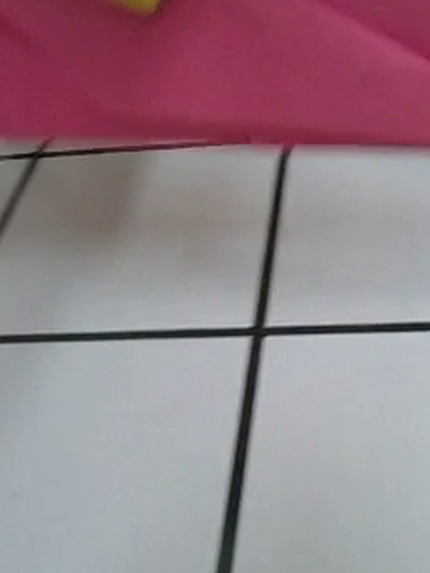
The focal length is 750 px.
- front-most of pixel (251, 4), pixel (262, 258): pixel (251, 4)
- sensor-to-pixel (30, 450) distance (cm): 20.3
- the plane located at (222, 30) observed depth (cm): 18.8
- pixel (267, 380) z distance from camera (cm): 20.4
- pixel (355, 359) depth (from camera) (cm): 20.4
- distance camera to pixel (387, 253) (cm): 23.3
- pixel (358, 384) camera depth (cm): 19.7
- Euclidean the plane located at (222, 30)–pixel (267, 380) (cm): 8.9
